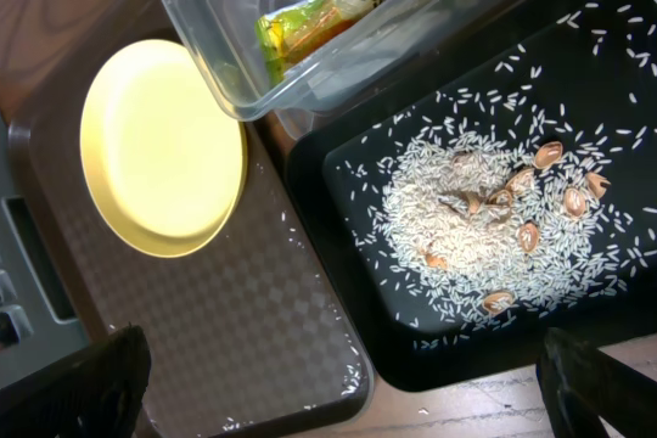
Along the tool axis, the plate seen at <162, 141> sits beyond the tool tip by 28.0 cm.
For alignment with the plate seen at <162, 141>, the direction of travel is left.
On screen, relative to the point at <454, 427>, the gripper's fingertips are higher.
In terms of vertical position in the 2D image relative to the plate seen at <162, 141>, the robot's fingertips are further down.
